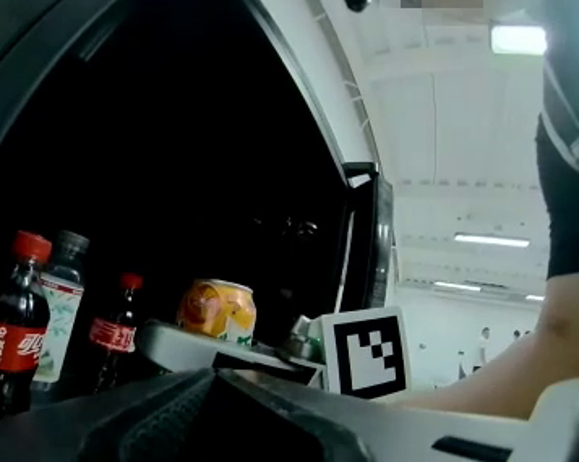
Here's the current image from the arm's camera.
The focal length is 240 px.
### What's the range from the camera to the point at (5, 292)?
8.0 cm

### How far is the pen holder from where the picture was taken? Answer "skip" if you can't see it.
skip

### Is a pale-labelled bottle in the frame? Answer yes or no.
Yes

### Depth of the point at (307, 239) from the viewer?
32.4 cm

